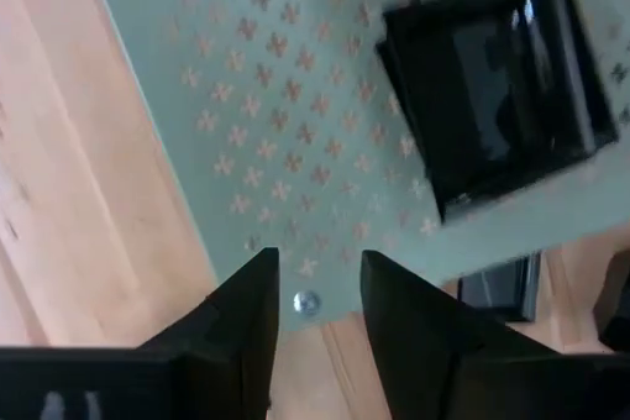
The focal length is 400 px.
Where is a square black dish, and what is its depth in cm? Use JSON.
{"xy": [487, 54], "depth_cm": 12.9}
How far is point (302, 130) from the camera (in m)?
0.14
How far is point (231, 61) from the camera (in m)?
0.14
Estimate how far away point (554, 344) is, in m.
0.33
